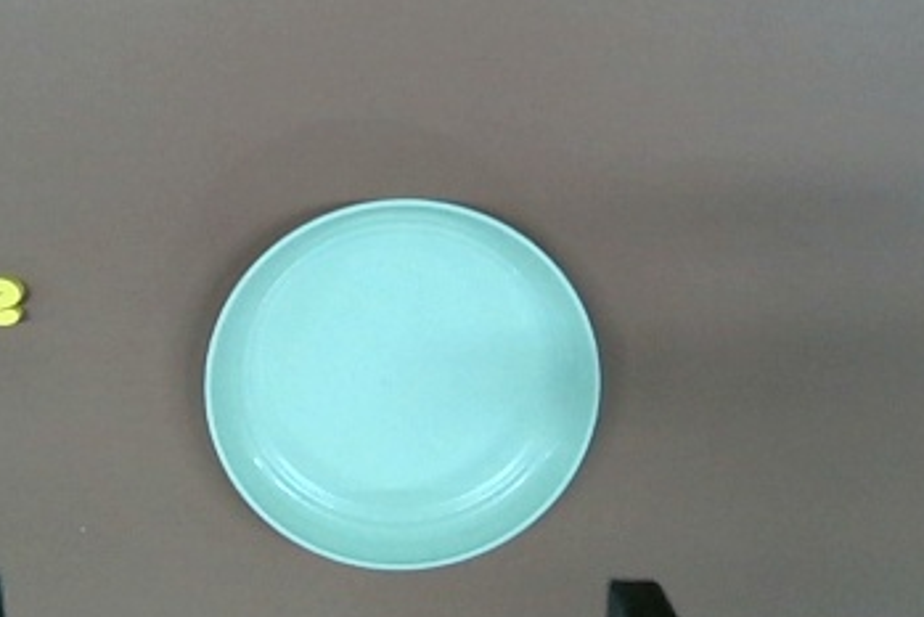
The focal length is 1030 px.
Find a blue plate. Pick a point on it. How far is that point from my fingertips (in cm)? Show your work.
Where the fingertips would meet: pixel (315, 602), depth ≈ 16.4 cm
Blue plate: pixel (403, 364), depth ≈ 53.1 cm
Forward = object depth − fingertip depth = 53.1 − 16.4 = 36.7 cm
Right of the fingertips ≈ 2.2 cm
Down from the fingertips ≈ 1.0 cm
Straight-line distance = √(forward² + right² + down²) = √(36.7² + 2.2² + 1.0²) = 36.8 cm
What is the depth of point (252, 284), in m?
0.501
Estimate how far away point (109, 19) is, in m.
0.492
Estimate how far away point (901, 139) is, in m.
0.511
